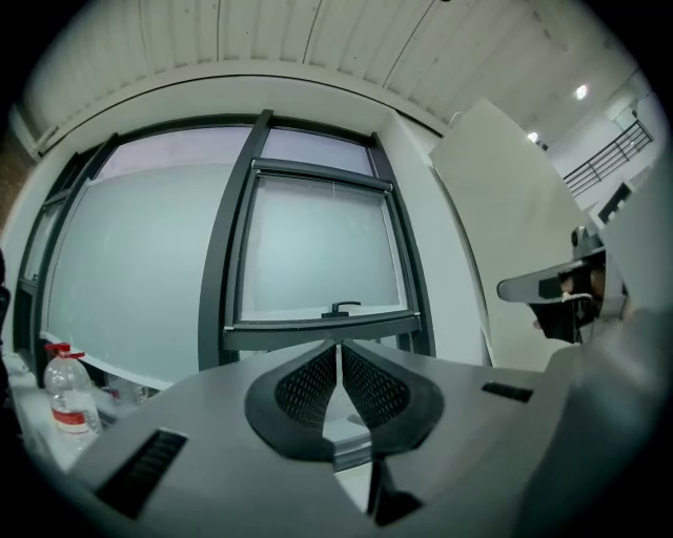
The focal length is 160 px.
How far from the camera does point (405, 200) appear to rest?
0.92m

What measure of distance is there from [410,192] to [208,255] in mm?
1075

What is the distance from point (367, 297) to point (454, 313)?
404 mm

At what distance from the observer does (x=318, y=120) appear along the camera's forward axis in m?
1.08

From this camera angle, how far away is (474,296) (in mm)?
500

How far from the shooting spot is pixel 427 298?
2.374 ft

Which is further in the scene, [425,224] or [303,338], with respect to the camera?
[425,224]

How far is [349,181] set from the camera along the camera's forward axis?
0.86 metres

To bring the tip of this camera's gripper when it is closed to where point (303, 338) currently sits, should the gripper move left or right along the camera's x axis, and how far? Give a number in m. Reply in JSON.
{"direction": "left", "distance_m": 0.134}

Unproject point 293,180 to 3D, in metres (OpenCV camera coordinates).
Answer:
(-0.250, -0.497, 0.824)

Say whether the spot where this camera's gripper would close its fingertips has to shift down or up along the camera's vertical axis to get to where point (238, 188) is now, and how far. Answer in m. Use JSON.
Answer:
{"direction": "up", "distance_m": 0.405}

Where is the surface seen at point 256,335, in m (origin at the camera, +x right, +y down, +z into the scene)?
(-0.287, 0.243, 0.498)

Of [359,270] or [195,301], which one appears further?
[359,270]

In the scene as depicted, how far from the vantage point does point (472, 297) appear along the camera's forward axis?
0.51 meters

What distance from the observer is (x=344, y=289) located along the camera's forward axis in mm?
732

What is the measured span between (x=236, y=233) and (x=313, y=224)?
0.38 metres

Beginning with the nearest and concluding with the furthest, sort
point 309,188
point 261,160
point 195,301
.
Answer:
point 195,301
point 261,160
point 309,188

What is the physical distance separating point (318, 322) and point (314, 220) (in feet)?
1.67

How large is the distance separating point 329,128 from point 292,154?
521mm

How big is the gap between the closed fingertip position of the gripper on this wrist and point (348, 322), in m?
0.53

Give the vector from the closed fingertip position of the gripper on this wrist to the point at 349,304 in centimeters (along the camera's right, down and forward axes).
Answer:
(4.4, 11.0, 57.0)

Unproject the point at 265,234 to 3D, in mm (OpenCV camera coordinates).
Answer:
(-336, -150, 695)

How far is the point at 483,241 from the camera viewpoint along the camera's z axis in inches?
18.59

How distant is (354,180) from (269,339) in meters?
0.92

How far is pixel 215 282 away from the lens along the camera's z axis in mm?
466

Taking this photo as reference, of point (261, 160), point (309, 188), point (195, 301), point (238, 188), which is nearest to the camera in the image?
point (195, 301)

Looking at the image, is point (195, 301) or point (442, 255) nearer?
point (195, 301)
